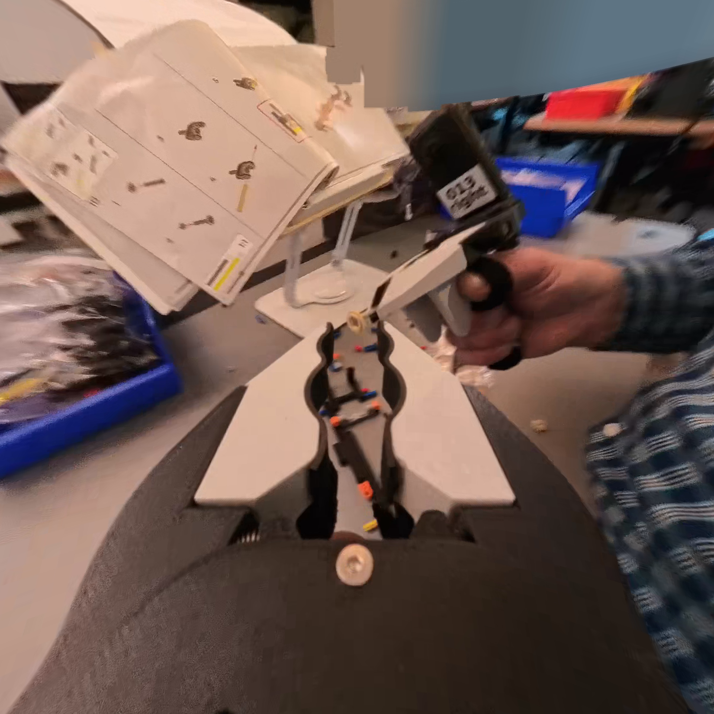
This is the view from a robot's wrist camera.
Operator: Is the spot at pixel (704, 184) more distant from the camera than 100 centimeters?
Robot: yes
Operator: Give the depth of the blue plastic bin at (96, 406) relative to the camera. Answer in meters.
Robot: 0.305 meters
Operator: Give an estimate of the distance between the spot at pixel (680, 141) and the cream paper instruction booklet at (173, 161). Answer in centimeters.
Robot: 197.3 centimeters
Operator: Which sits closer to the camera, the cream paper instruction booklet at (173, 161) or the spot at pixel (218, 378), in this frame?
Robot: the cream paper instruction booklet at (173, 161)
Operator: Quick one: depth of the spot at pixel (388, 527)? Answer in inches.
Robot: 9.8 inches
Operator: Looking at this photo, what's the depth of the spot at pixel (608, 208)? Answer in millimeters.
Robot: 2232 millimeters
